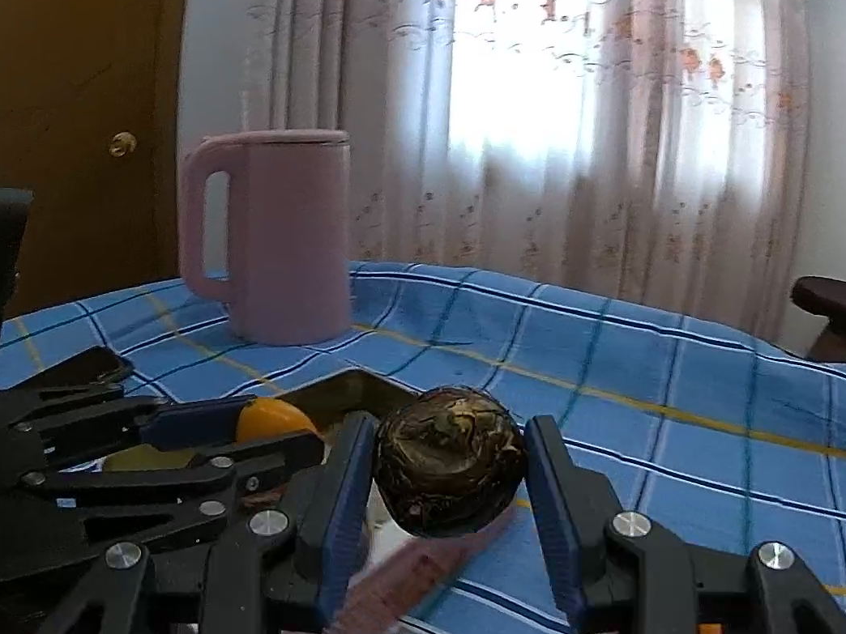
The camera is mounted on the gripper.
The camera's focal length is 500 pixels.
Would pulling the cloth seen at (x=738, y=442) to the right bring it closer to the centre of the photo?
No
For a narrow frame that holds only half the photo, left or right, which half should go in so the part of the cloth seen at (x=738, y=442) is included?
Right
